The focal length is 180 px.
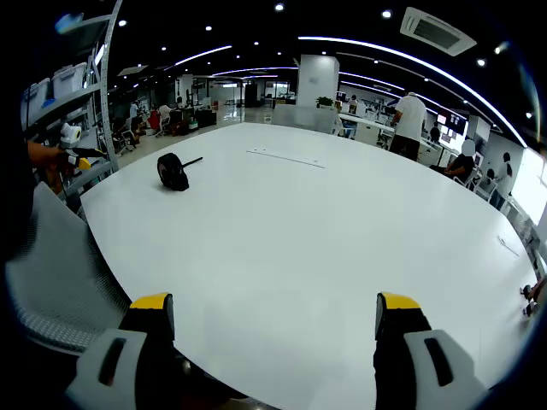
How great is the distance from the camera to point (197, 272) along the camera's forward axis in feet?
0.747

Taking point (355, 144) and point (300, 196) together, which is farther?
point (355, 144)

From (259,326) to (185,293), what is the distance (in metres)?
0.107

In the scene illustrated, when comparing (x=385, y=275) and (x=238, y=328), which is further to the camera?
(x=385, y=275)

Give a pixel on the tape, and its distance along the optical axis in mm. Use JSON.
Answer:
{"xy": [173, 172], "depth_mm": 388}

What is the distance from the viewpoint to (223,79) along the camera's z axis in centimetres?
507.6

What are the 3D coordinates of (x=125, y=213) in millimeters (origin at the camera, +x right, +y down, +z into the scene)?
(-357, 8, 318)

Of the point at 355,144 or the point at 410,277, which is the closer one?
the point at 410,277

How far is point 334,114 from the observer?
1.053 meters

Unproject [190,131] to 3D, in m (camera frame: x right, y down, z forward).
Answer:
(-2.196, -2.060, 3.955)

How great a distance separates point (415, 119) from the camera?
1.824m

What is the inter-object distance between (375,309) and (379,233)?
0.557 ft

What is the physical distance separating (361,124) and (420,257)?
3213mm

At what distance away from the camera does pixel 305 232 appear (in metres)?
0.310

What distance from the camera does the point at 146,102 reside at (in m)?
3.826

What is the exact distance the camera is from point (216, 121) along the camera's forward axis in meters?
4.470

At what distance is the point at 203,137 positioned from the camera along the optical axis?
860mm

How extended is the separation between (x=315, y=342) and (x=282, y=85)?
677.5 centimetres
